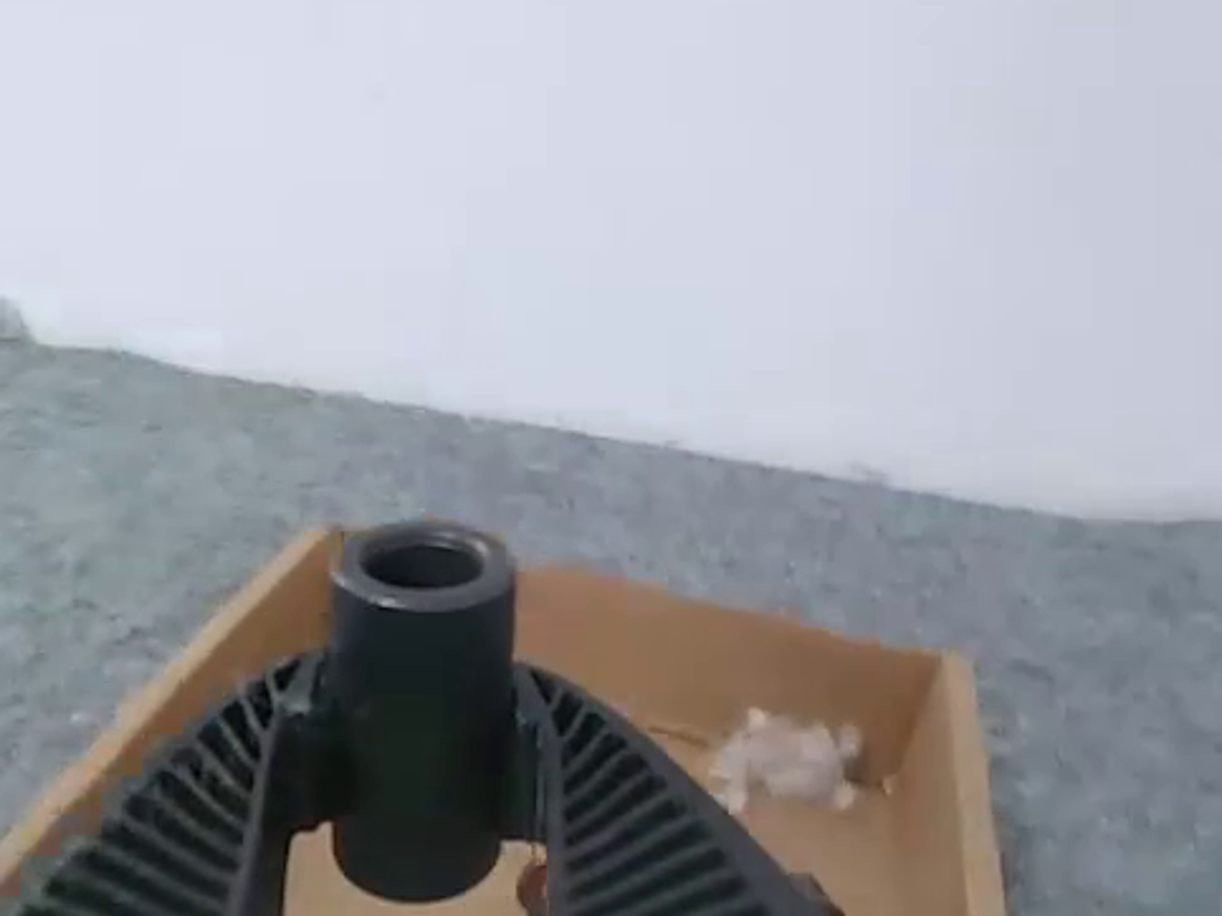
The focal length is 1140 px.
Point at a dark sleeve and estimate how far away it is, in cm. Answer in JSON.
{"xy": [421, 606], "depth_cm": 10.5}
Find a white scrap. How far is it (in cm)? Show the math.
Pixel: (785, 750)
Edge pixels: (706, 762), (860, 754)
Size in pixels = √((860 − 706)² + (762 − 754)²) = 154 px
Actual size ≈ 3.4 cm
Depth = focal length × actual size / size in pixels = 1140 × 3.4 / 154 = 25.2 cm
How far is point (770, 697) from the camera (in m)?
0.262
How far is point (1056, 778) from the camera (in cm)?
27.1
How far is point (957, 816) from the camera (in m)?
0.207
